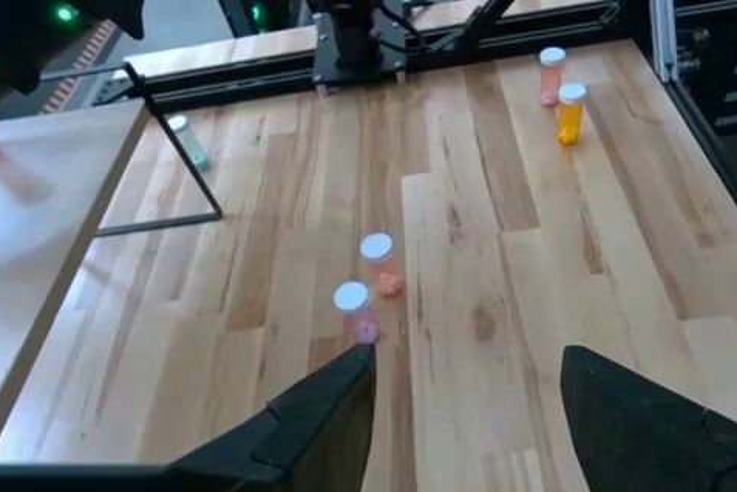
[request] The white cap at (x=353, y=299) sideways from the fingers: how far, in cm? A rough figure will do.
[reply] Close to 7 cm to the left.
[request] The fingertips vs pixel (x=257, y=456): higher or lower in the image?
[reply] The fingertips are higher in the image.
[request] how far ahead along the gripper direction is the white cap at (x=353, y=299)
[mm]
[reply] 257 mm along the approach axis.
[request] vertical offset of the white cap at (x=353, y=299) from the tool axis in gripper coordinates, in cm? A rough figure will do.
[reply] It's 9 cm down.
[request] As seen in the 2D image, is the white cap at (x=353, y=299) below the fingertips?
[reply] No.
